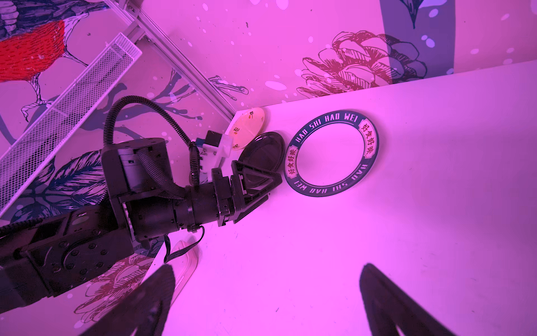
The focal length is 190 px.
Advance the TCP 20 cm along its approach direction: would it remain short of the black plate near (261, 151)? Yes
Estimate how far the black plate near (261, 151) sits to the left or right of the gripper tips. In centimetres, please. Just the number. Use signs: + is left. +0.9
